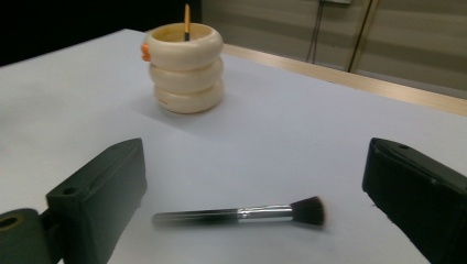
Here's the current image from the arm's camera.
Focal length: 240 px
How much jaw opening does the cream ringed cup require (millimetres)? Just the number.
96
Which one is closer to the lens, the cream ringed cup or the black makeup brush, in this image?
black makeup brush
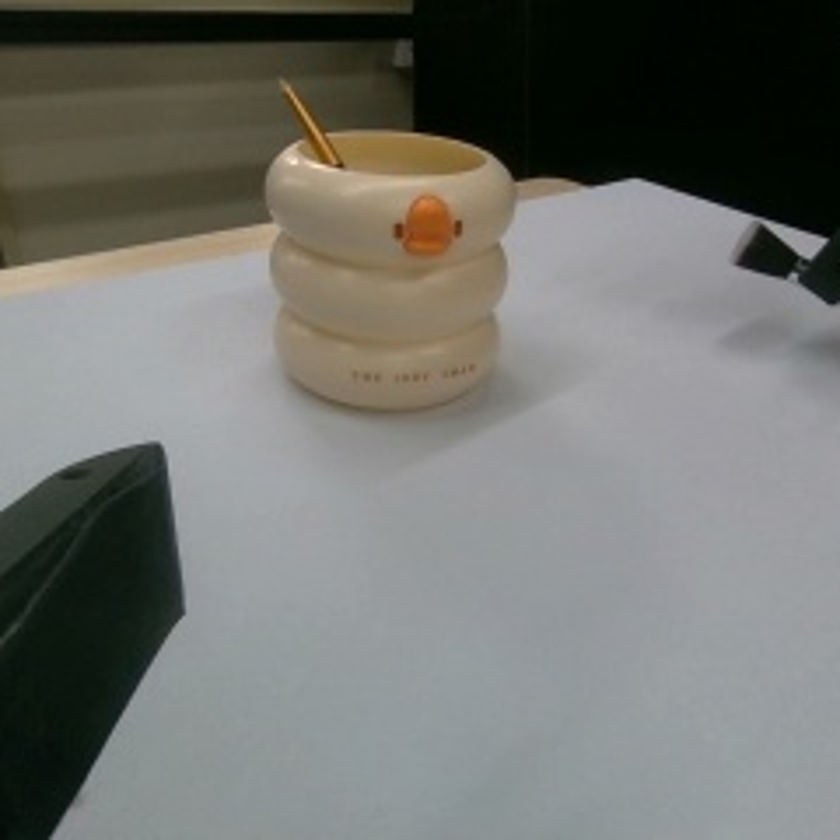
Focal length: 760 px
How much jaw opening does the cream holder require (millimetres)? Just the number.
96
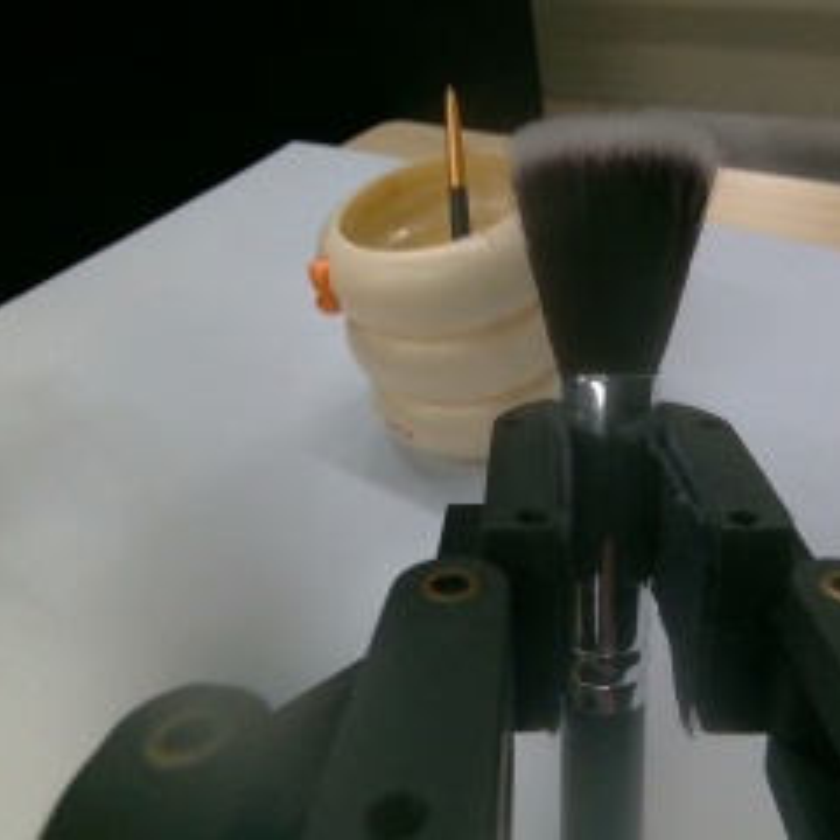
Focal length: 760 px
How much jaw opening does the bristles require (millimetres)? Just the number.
19
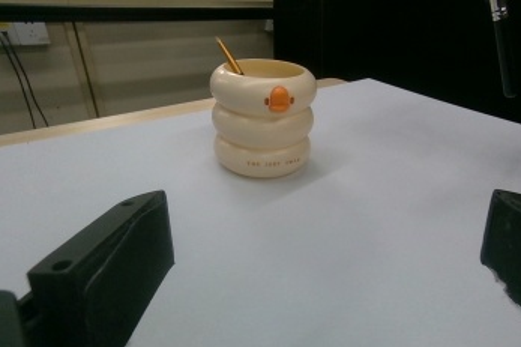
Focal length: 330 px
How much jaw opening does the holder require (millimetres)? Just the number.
97
